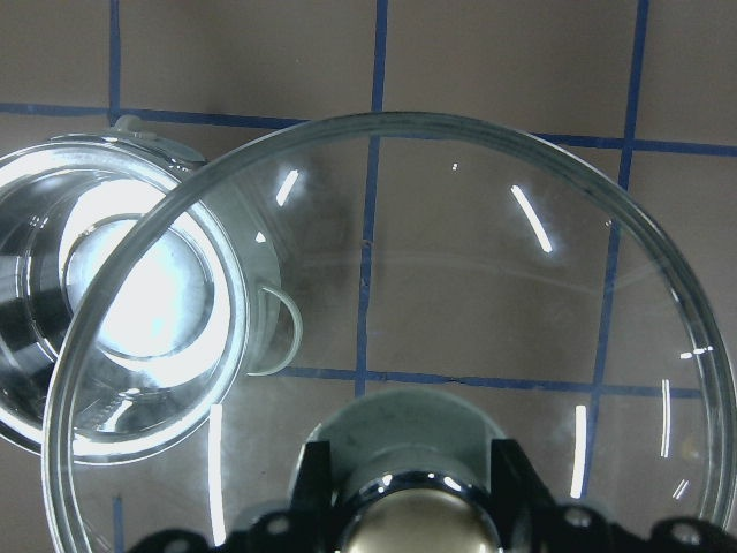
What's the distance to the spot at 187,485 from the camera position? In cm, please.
Approximately 54.6 cm.

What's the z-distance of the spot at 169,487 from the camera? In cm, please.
Approximately 54.8 cm.

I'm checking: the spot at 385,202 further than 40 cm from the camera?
Yep.

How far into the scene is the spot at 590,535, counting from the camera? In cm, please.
Approximately 10.4 cm.

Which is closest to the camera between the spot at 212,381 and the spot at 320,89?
The spot at 212,381.

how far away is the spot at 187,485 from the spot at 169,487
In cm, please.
Approximately 1.9 cm.

